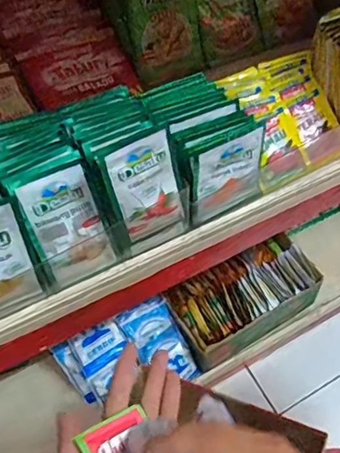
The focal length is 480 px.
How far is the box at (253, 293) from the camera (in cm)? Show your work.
Endpoints: (184, 334), (316, 266)
True span ≈ 25.6 cm
Span in the image = √((316 - 184)² + (334 - 266)²) = 148 px
Distance = focal length × true span / span in the image = 480 × 25.6 / 148 = 83.0 cm
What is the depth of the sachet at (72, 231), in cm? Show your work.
Endpoints: (31, 170), (76, 282)
True span ≈ 10.3 cm
Span in the image = √((76 - 31)² + (282 - 170)²) = 121 px
Distance = focal length × true span / span in the image = 480 × 10.3 / 121 = 40.9 cm
